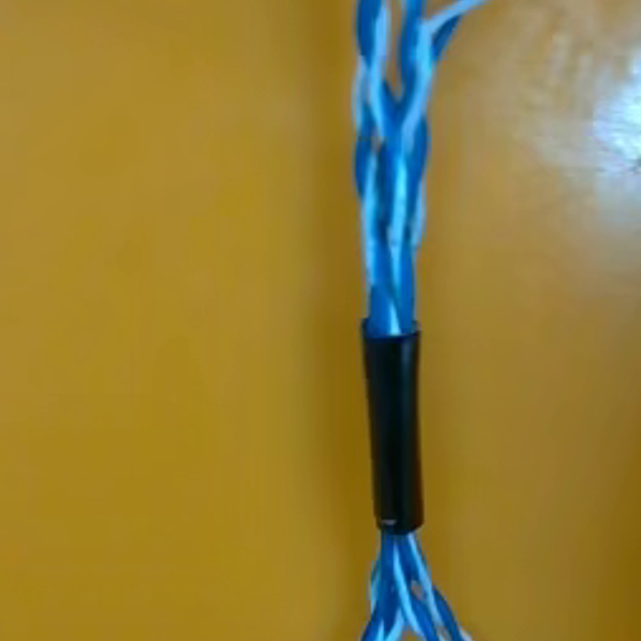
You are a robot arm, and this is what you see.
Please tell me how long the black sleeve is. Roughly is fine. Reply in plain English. Around 20 mm, longest side.
